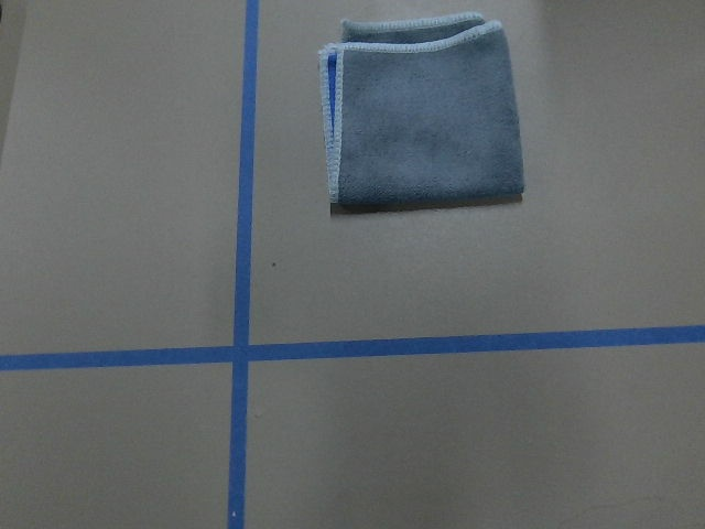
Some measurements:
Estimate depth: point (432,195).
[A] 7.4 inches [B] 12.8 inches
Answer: B
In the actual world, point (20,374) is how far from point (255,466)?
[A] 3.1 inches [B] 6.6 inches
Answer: B
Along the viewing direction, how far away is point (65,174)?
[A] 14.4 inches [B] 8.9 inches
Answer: A
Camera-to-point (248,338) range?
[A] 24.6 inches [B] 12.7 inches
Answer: B
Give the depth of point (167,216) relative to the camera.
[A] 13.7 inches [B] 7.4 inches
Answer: A
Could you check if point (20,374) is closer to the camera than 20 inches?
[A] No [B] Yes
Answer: B
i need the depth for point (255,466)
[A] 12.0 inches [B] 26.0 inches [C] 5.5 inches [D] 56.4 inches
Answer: A
